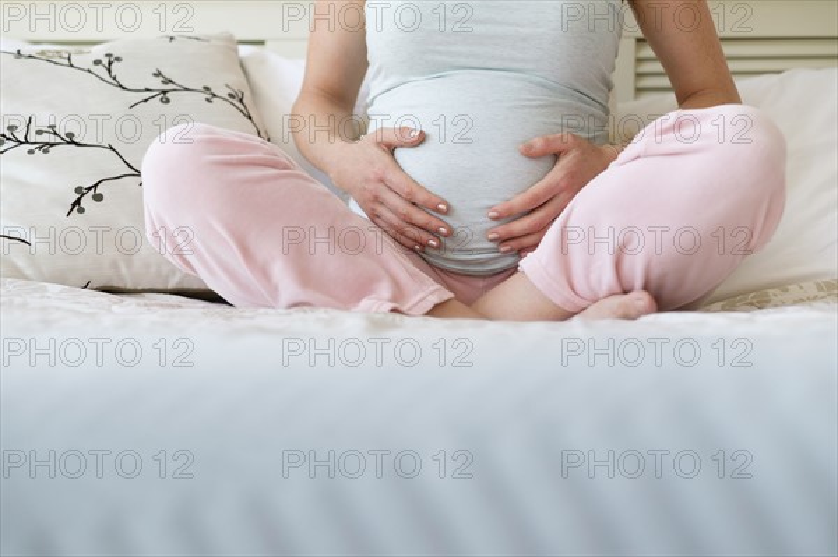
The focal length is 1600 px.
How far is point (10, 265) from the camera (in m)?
2.419
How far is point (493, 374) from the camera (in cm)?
157.3
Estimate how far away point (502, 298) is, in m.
2.129
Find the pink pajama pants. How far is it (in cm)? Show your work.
Pixel: (578, 256)
Edges: (148, 233), (780, 211)
Apparent size = sqrt((780 - 148)**2 + (233 - 211)**2) = 632 px
Physical size ~ 80.0 cm
Depth = focal length * physical size / apparent size = 1600 * 80.0 / 632 = 202.5 cm
